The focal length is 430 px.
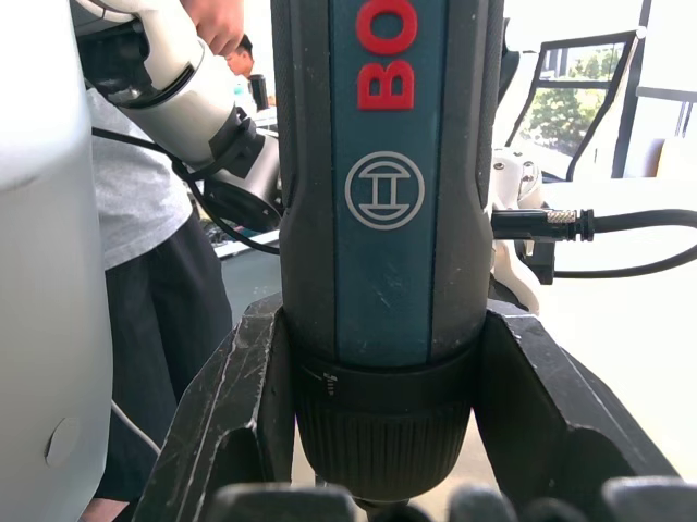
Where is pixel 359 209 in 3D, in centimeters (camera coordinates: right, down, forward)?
(0.2, -0.7, 6.4)

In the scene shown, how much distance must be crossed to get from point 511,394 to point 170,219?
1.982 ft

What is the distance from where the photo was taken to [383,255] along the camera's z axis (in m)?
0.065

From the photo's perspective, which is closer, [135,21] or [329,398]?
[329,398]

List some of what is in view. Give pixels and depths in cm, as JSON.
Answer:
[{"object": "person", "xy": [136, 207], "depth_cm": 54.8}]

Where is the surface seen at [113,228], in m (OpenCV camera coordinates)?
(-0.294, -0.035, 0.529)

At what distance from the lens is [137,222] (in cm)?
55.4

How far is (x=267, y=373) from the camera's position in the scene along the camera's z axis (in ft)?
0.208

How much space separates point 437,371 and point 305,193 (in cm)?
3.7

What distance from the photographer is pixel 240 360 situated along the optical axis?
66mm

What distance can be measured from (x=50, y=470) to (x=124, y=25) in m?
0.211

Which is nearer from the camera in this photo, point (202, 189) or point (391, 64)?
point (391, 64)

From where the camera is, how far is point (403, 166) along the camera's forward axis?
0.204 feet

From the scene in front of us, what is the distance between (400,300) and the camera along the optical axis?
0.067 m

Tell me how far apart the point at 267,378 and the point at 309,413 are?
0.072ft

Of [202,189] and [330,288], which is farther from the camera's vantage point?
[202,189]

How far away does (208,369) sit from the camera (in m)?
0.066

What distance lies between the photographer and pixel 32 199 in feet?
0.504
